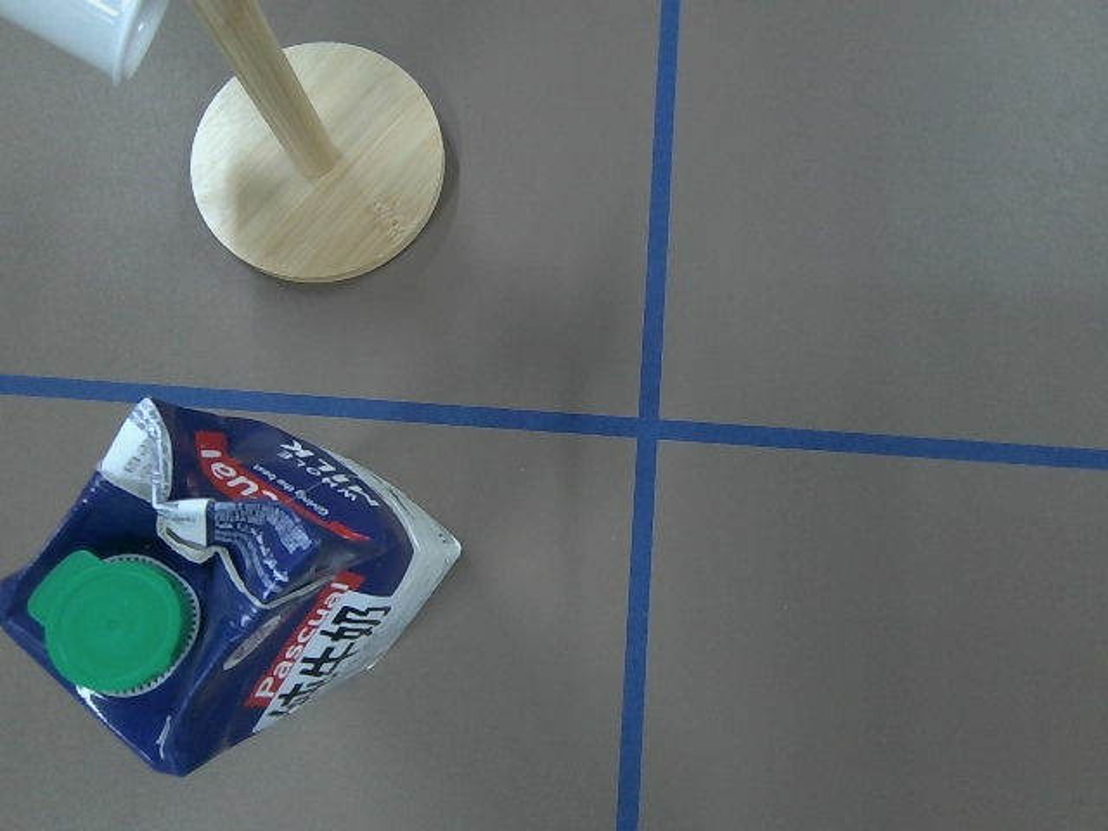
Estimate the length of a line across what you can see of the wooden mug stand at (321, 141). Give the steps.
True size ~ 12.6 cm
Endpoints: (194, 140), (442, 142)
Size in the image = sqrt((442 - 194)**2 + (142 - 140)**2) = 248 px
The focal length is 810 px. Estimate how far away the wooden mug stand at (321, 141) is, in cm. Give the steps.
Depth = focal length * true size / size in the image = 810 * 12.6 / 248 = 41.2 cm
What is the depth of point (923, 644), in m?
0.38
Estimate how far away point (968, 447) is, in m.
0.40
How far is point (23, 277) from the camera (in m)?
0.41
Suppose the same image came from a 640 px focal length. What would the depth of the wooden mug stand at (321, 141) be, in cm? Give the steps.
Depth = focal length * true size / size in the image = 640 * 12.6 / 248 = 32.5 cm
